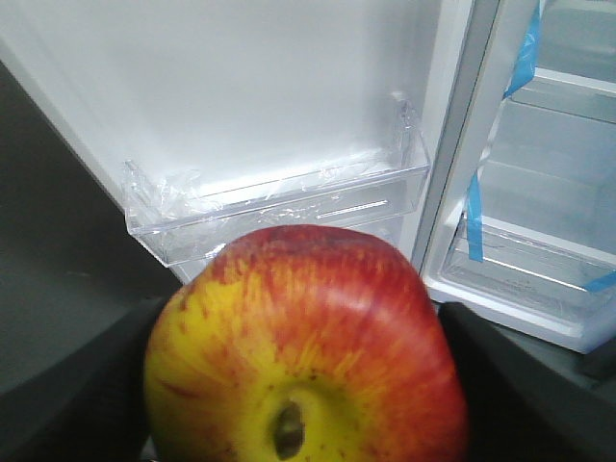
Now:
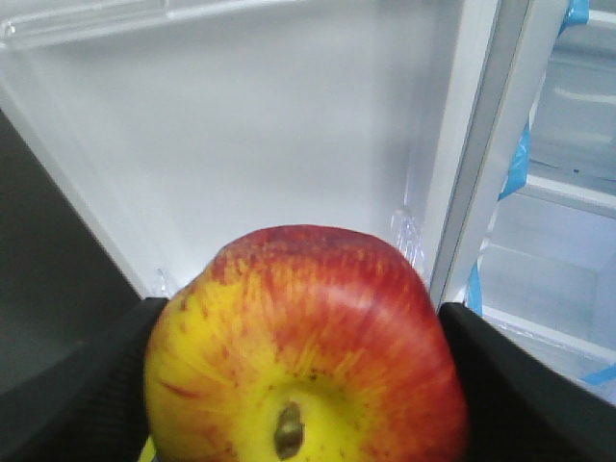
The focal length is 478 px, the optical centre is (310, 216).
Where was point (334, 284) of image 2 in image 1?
moved
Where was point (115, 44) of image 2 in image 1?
out of view
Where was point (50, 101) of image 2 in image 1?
out of view
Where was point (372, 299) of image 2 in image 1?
moved
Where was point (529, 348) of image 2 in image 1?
[529, 260]
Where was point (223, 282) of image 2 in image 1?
moved
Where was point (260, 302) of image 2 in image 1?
moved
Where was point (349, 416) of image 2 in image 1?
moved
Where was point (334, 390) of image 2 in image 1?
moved
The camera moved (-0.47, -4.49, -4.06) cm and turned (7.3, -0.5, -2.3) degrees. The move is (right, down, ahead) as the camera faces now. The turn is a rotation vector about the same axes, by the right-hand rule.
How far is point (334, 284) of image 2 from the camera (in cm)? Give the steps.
In image 1: it moved, so can't triangulate
Depth by eye ≈ 8.7 cm
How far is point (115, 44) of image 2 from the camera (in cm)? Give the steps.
In image 1: out of view, so can't triangulate
Depth by eye ≈ 32.2 cm
